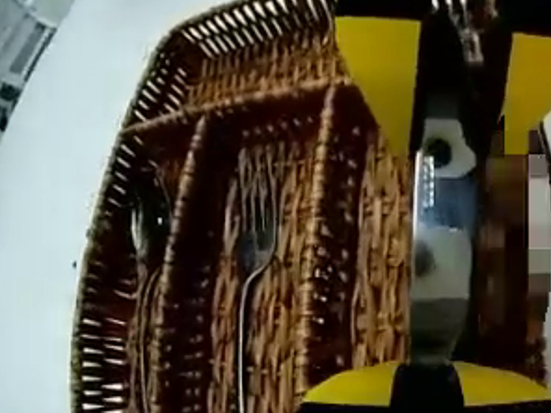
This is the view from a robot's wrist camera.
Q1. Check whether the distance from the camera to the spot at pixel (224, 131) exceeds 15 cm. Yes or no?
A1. Yes

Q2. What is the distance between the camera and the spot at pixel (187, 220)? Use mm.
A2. Around 209 mm.

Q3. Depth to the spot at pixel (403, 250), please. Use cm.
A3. About 17.5 cm from the camera.

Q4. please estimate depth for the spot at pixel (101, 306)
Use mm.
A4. The depth is 239 mm.

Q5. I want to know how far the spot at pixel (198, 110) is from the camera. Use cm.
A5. Close to 22.4 cm.

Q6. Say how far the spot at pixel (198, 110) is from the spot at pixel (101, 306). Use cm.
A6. Around 13.8 cm.

